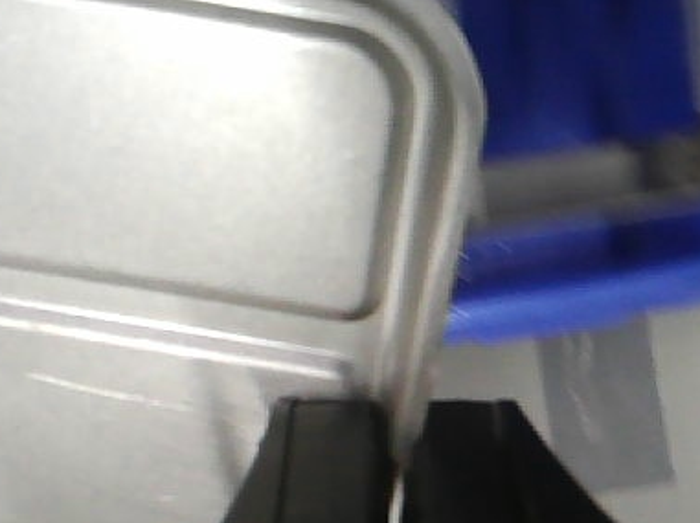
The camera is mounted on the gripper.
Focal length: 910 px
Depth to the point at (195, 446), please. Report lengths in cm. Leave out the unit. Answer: 13.3
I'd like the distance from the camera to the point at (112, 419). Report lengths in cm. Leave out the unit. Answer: 13.2
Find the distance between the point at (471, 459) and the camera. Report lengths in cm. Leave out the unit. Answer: 9.6
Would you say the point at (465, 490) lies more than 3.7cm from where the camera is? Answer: yes
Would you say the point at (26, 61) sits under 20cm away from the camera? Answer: yes
